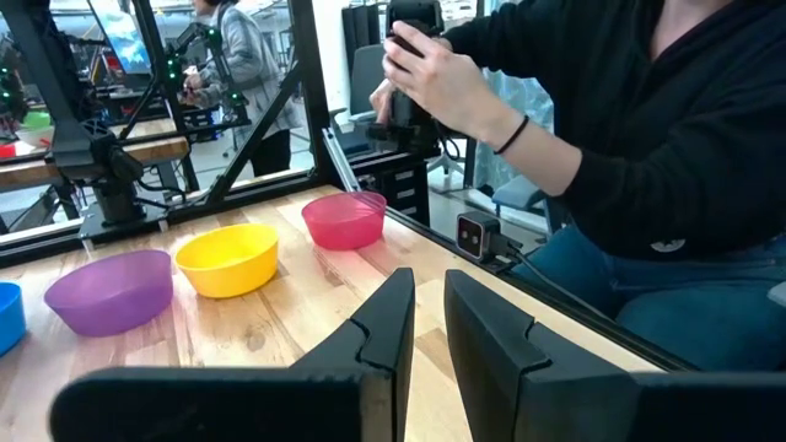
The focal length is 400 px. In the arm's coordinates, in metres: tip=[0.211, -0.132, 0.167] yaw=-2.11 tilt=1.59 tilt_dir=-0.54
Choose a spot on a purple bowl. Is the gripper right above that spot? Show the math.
Purple bowl: at (138, 289)
Spot straight below the gripper: below the picture
Gap right in the picture ≈ -0.285 m
Gap up in the picture ≈ 0.264 m
Picture right, in the arm's axes = (cos(yaw), sin(yaw)) = (cos(-2.11), sin(-2.11)) = (-0.513, -0.858)
Picture up, in the arm's axes = (-sin(yaw), cos(yaw)) = (0.858, -0.513)
Move = gap right × picture right + gap up × picture up = -0.285 × (-0.513, -0.858) + 0.264 × (0.858, -0.513) = (0.373, 0.109) m
New position = tip + move = (0.211, -0.132) + (0.373, 0.109) = (0.584, -0.023) m
Distance to move = √(0.373² + 0.109²) = 0.389 m
Lined up (within 0.02 m)? 0.389 ≥ 0.02, so no
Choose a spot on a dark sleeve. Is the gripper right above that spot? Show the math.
Dark sleeve: at (708, 183)
Spot straight below the gripper: below the picture
Gap right in the picture ≈ 0.278 m
Gap up in the picture ≈ 0.264 m
Picture right, in the arm's axes = (cos(yaw), sin(yaw)) = (cos(-2.11), sin(-2.11)) = (-0.513, -0.858)
Picture up, in the arm's axes = (-sin(yaw), cos(yaw)) = (0.858, -0.513)
Move = gap right × picture right + gap up × picture up = 0.278 × (-0.513, -0.858) + 0.264 × (0.858, -0.513) = (0.084, -0.374) m
New position = tip + move = (0.211, -0.132) + (0.084, -0.374) = (0.295, -0.506) m
Distance to move = √(0.084² + (-0.374)²) = 0.383 m
Lined up (within 0.02 m)? 0.383 ≥ 0.02, so no
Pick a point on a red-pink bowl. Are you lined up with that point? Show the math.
Red-pink bowl: at (339, 225)
Spot straight below the gripper: below the picture
Gap right in the picture ≈ -0.093 m
Gap up in the picture ≈ 0.394 m
Picture right, in the arm's axes = (cos(yaw), sin(yaw)) = (cos(-2.11), sin(-2.11)) = (-0.513, -0.858)
Picture up, in the arm's axes = (-sin(yaw), cos(yaw)) = (0.858, -0.513)
Move = gap right × picture right + gap up × picture up = -0.093 × (-0.513, -0.858) + 0.394 × (0.858, -0.513) = (0.386, -0.122) m
New position = tip + move = (0.211, -0.132) + (0.386, -0.122) = (0.597, -0.254) m
Distance to move = √(0.386² + (-0.122)²) = 0.405 m
Lined up (within 0.02 m)? 0.405 ≥ 0.02, so no
